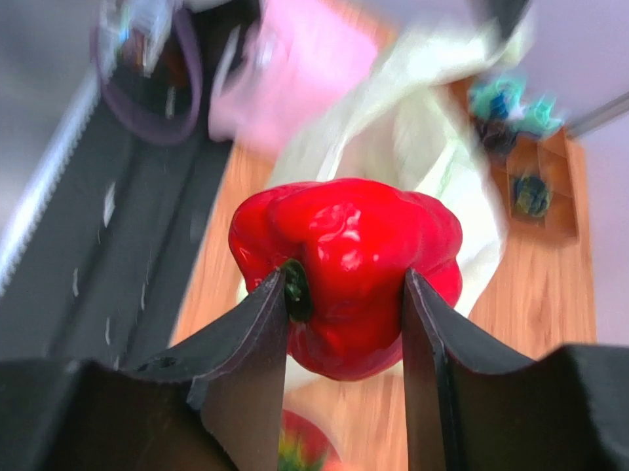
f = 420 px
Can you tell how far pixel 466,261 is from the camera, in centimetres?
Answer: 37.0 centimetres from the camera.
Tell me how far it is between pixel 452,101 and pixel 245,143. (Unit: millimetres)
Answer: Roughly 364 millimetres in a straight line.
